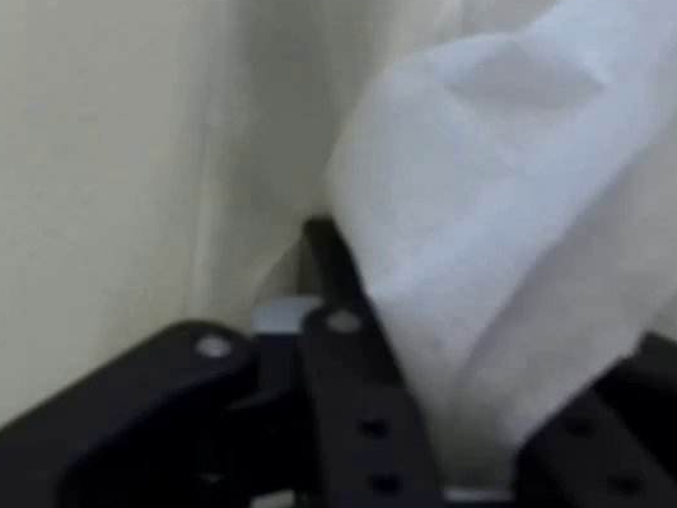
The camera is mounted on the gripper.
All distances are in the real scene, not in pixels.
the point at (612, 17)–the point at (337, 483) distance = 8 cm
less depth (the point at (244, 252) vs the point at (98, 400)) = The point at (98, 400)
distance from the point at (358, 493) to the point at (244, 252) = 8 cm
